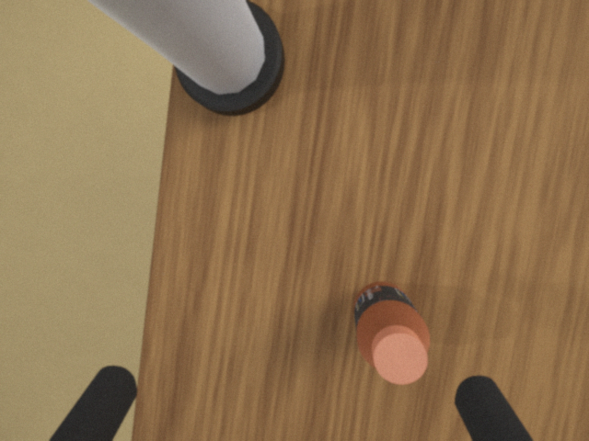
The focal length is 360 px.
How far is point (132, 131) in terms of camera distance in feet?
4.210

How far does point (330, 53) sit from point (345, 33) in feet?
0.064

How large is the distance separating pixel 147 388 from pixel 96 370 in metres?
1.271

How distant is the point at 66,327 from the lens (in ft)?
4.471

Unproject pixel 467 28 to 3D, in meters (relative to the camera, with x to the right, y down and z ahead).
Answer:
(0.134, -0.149, 0.277)

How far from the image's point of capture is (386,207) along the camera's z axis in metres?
0.292

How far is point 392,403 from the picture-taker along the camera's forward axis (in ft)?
0.986

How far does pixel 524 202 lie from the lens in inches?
10.95

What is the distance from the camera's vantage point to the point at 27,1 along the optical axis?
130.9cm

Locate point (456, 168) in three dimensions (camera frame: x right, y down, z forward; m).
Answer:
(0.130, -0.041, 0.283)

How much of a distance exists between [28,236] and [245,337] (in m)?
1.435

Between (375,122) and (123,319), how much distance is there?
133.4cm

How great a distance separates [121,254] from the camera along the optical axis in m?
1.316

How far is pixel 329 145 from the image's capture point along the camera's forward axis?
295mm

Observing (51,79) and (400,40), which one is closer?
(400,40)

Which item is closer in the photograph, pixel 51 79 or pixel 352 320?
pixel 352 320

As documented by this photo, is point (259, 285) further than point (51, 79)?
No
